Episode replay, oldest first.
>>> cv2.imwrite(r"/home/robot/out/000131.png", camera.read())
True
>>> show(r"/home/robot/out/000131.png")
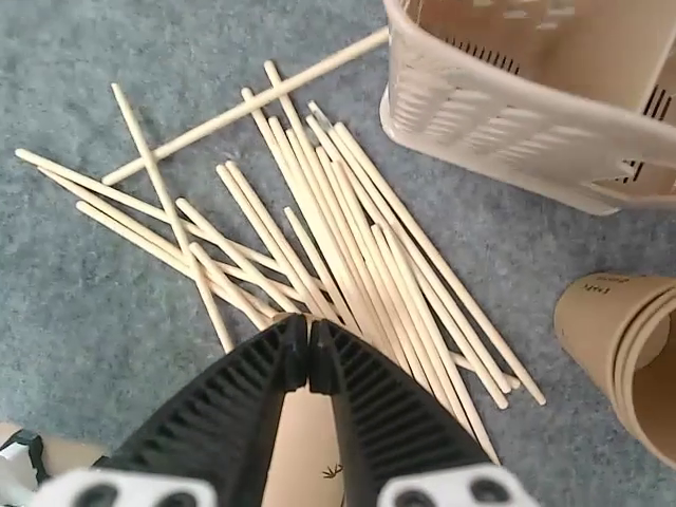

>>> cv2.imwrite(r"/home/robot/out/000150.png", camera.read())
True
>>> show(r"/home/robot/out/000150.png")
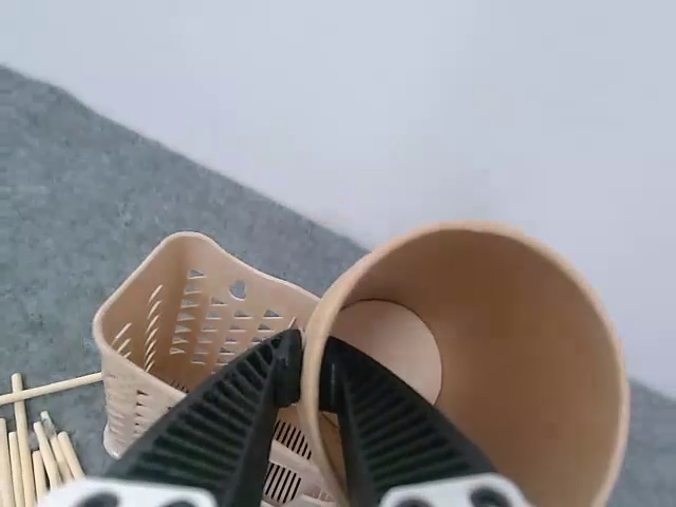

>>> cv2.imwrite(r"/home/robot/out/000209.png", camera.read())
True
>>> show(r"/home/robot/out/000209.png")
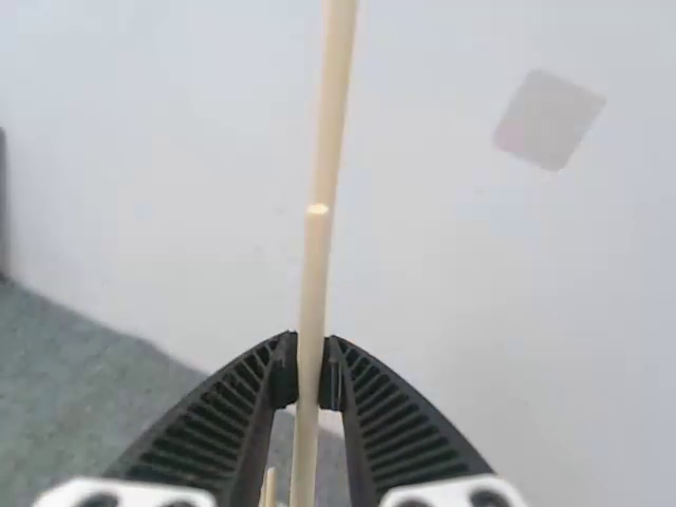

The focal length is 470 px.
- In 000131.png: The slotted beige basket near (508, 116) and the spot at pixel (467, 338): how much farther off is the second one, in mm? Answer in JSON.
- {"result_mm": 122}
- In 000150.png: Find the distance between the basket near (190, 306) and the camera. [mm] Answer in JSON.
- {"result_mm": 281}
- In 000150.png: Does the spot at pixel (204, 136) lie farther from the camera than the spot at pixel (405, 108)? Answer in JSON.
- {"result": true}
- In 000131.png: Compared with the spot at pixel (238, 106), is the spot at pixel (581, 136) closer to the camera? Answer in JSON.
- {"result": true}
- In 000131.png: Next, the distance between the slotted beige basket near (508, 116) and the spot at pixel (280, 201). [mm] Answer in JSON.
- {"result_mm": 154}
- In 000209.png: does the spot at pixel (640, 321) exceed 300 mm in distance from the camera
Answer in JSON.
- {"result": true}
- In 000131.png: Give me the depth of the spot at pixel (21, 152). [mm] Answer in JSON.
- {"result_mm": 272}
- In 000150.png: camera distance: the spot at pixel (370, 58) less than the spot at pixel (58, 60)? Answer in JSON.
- {"result": true}
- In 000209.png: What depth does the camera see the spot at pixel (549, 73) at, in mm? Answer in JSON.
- {"result_mm": 339}
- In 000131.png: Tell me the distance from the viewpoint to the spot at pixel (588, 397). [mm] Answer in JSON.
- {"result_mm": 272}
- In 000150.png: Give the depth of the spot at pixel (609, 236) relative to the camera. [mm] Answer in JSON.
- {"result_mm": 432}
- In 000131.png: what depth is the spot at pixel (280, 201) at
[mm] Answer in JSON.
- {"result_mm": 271}
